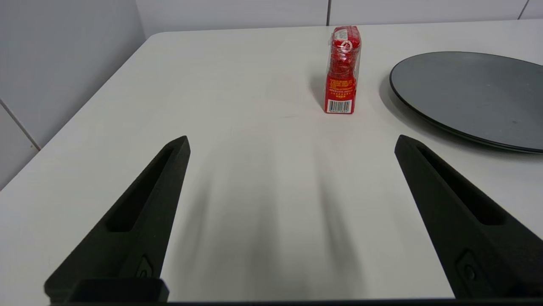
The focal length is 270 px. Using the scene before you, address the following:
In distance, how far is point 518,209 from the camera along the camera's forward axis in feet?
0.717

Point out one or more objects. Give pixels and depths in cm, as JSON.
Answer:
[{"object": "plate", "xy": [467, 93], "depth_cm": 34.9}]

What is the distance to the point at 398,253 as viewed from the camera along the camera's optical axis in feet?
0.633

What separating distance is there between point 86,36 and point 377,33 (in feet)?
1.667

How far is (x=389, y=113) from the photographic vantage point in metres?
0.328

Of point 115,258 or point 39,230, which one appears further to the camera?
point 39,230

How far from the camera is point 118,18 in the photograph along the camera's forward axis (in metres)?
0.482

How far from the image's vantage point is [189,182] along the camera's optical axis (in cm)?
25.0

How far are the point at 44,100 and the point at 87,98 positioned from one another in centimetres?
8.1

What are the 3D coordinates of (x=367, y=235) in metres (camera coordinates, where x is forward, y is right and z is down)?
(0.205, 0.069, 0.059)

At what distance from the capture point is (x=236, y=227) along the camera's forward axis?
0.213 metres

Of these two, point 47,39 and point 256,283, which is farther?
point 47,39

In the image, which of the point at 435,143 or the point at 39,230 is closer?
the point at 39,230

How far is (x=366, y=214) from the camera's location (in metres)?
0.219

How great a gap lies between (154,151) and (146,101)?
0.113m

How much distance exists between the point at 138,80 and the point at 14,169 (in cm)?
19.8

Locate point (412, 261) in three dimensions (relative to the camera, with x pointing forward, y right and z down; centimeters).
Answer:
(18.9, 9.5, 7.2)

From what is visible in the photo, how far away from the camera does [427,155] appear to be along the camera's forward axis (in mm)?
104
